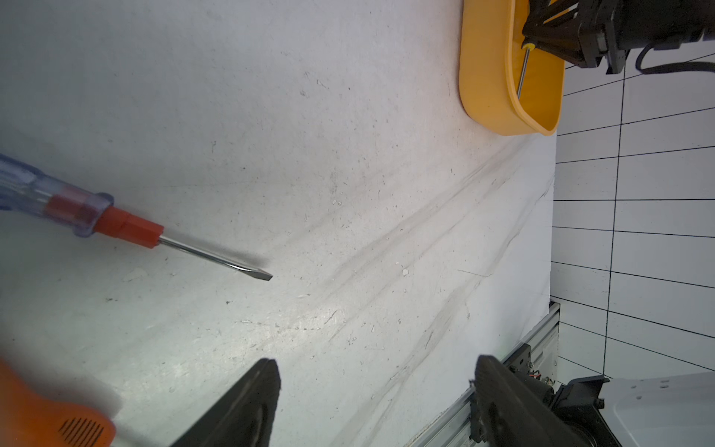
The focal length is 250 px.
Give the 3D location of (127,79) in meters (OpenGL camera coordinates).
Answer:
(-0.118, 0.066, -0.124)

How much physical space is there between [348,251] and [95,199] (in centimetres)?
15.0

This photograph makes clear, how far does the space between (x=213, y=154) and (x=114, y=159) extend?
0.141 ft

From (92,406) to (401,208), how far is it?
0.233 m

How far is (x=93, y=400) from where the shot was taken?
124 mm

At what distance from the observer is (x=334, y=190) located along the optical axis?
0.659ft

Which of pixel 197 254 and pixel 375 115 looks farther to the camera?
pixel 375 115

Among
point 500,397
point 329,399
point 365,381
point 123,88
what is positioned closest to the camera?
point 500,397

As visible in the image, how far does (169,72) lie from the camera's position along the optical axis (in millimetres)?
133

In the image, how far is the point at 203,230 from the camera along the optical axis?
14.7cm

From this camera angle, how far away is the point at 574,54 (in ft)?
0.864

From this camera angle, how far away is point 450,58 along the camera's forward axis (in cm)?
28.2

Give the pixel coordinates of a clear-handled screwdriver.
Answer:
(77, 208)

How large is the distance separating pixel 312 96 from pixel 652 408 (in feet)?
1.474

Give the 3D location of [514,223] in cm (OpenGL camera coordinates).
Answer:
(24.7, 0.1, -42.4)

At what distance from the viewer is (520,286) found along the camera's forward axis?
0.457m

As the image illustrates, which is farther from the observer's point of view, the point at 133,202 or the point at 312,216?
the point at 312,216

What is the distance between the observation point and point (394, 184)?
0.793 ft
